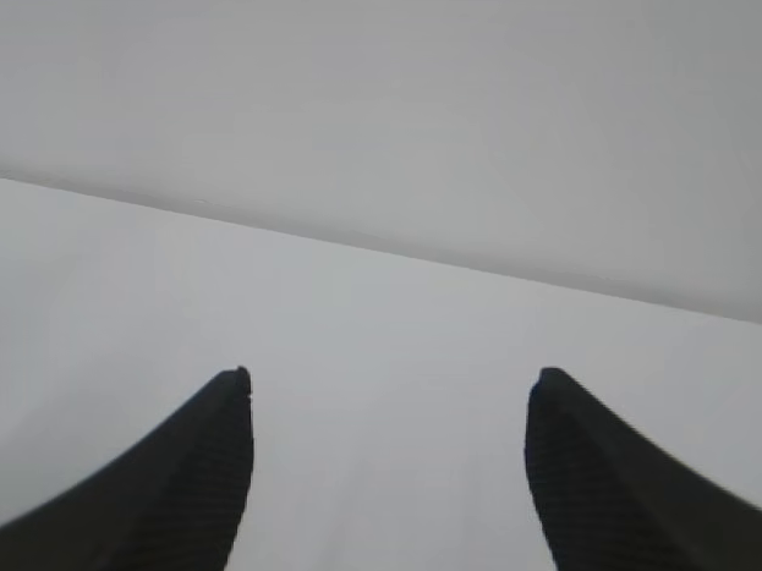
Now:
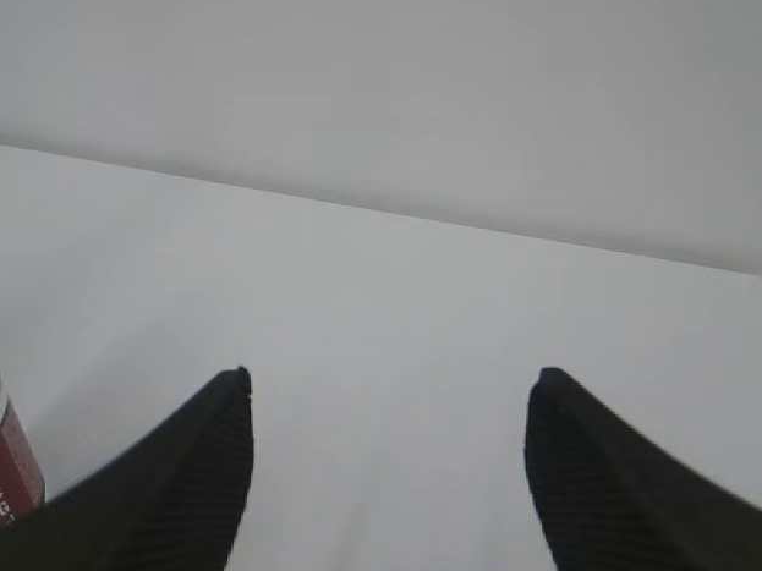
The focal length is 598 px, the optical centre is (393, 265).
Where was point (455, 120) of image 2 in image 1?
[414, 164]
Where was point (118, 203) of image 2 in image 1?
[62, 239]
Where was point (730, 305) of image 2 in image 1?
[682, 357]
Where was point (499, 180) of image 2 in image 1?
[458, 224]
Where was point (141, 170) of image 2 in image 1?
[89, 202]
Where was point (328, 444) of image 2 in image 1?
[273, 517]
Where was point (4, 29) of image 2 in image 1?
out of view
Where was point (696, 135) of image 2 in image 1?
[650, 187]
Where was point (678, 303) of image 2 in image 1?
[631, 356]
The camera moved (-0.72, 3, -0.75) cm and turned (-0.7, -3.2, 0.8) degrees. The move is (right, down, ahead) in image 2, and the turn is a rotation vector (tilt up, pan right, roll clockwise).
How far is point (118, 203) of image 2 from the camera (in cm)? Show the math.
Match in image 1: (62, 239)
Lens distortion: small
With the camera's turn undone = (62, 239) rotated by (0.7, 3.2, -0.8) degrees = (104, 237)
Shift in y = 237 - 203 = 34 px
Pixels from centre = 237 - 265 = -28 px
Depth = (focal length * move down - pixels from centre * move ahead) / shift = (598 * 3 - (-28) * (-0.75)) / 34 = (1794 - 21) / 34 = 1773 / 34 = 52.1 cm
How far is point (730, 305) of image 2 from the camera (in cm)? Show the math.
Match in image 1: (682, 357)
Lens distortion: small
With the camera's turn undone = (682, 357) rotated by (0.7, 3.2, -0.8) degrees = (725, 348)
Shift in y = 348 - 305 = 43 px
Pixels from centre = 348 - 265 = 83 px
Depth = (focal length * move down - pixels from centre * move ahead) / shift = (598 * 3 - 83 * (-0.75)) / 43 = (1794 - (-62.25)) / 43 = 1856.25 / 43 = 43.2 cm
